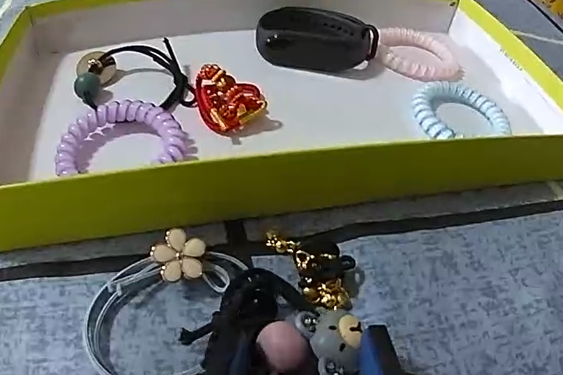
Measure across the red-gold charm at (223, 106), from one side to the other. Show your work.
Actual span ≈ 2.2 cm
Opposite edges: (211, 129), (236, 82)
Apparent span = sqrt((236 - 211)^2 + (129 - 82)^2) = 53 px
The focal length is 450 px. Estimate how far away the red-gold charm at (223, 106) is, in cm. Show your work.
Depth = focal length * actual span / apparent span = 450 * 2.2 / 53 = 18.7 cm
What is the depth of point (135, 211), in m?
0.141
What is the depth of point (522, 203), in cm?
18.7
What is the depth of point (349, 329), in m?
0.124
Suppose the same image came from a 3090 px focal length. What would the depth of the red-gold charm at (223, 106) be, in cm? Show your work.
Depth = focal length * actual span / apparent span = 3090 * 2.2 / 53 = 128.3 cm
